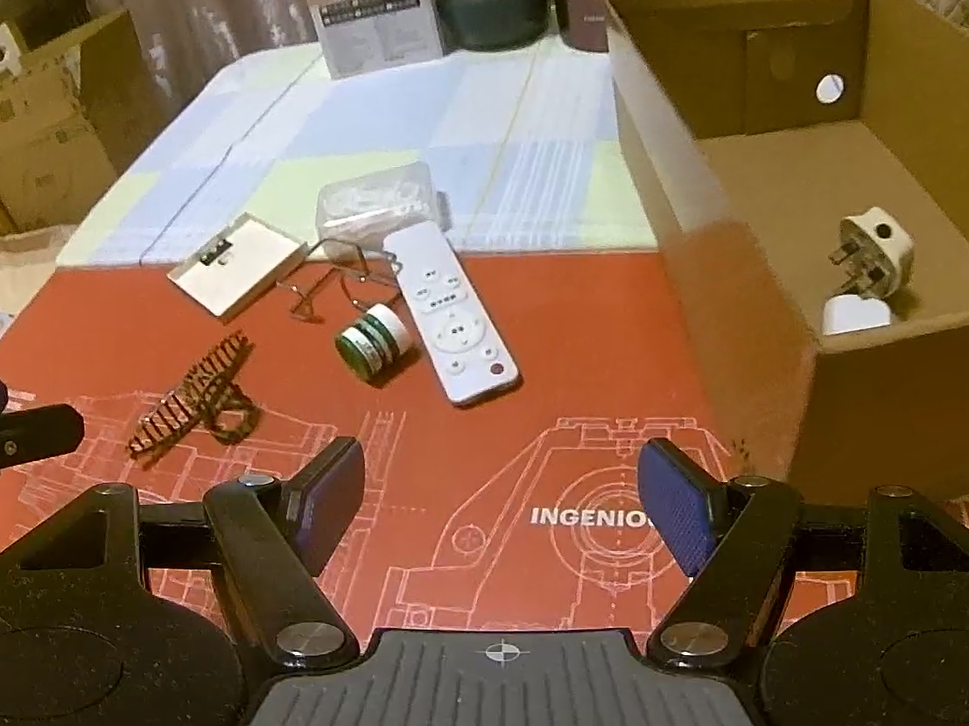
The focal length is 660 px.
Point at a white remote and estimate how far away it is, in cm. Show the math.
Location: (461, 342)
Edges: (417, 326), (477, 296)
Size in the image = √((477 - 417)² + (326 - 296)²) = 67 px
Actual size ≈ 3.9 cm
Distance from the camera = focal length × actual size / size in the image = 660 × 3.9 / 67 = 38.4 cm
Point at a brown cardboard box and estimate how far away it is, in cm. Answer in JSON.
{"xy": [53, 132], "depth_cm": 108.0}
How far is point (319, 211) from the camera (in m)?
0.453
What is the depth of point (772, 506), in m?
0.084
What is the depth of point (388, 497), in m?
0.304
